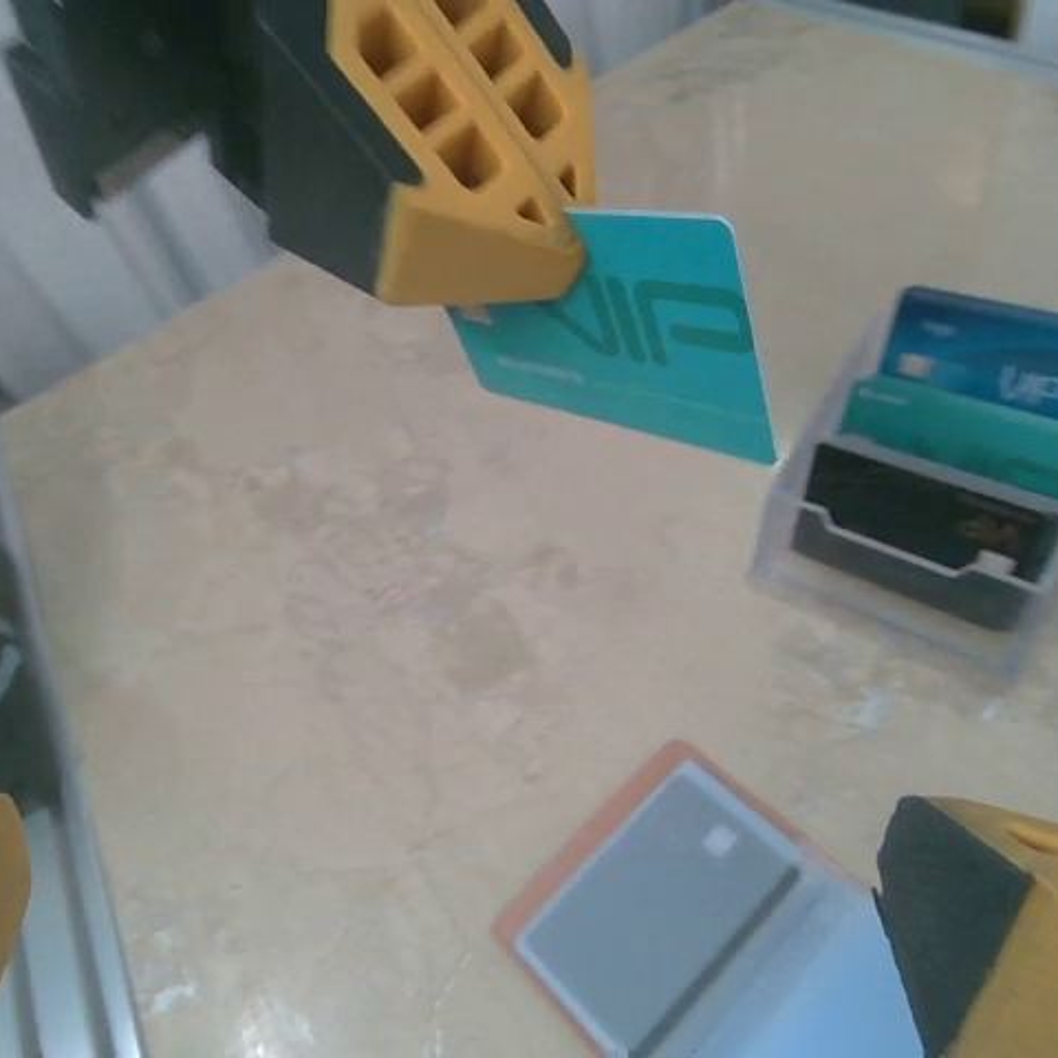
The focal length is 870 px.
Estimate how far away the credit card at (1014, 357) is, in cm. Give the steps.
True size ≈ 3.8 cm
Endpoints: (1002, 405), (1028, 307)
Apparent size = sqrt((1028 - 1002)^2 + (405 - 307)^2) = 101 px
Distance = focal length * true size / apparent size = 870 * 3.8 / 101 = 32.7 cm
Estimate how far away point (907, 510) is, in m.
0.34
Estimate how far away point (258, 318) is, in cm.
63.7
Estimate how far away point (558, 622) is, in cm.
40.2
